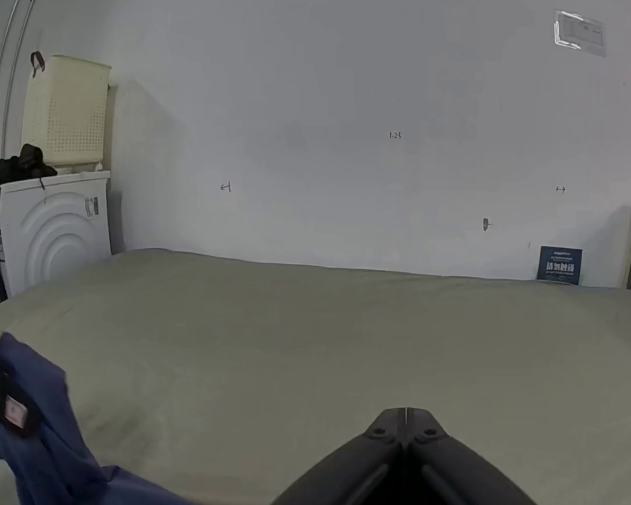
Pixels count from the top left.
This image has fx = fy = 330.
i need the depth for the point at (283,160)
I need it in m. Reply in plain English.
The camera sees the point at (283,160) at a depth of 1.180 m.

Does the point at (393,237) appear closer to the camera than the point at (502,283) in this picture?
no

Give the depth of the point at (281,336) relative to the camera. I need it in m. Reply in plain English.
The camera depth at the point at (281,336) is 0.620 m.

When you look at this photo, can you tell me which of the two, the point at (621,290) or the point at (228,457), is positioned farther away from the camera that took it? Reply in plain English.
Ranking the point at (621,290) and the point at (228,457) by depth, the farther comes out as the point at (621,290).

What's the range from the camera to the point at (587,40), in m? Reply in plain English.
The point at (587,40) lies at roughly 0.751 m from the camera.

